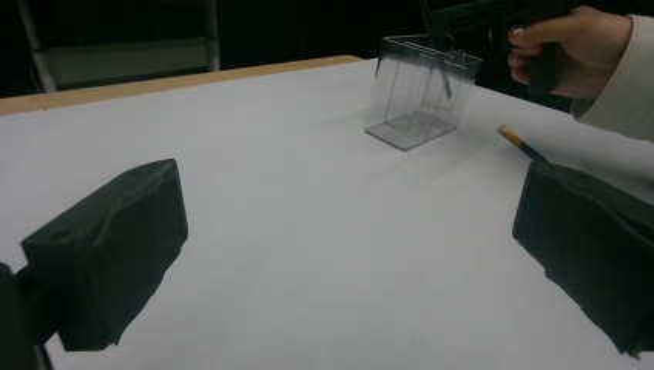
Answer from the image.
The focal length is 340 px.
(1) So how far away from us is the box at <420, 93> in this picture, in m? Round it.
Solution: 0.33 m
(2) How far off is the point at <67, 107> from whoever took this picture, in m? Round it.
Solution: 0.34 m
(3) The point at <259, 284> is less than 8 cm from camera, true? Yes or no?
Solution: no
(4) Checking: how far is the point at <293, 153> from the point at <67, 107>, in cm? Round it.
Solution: 24 cm
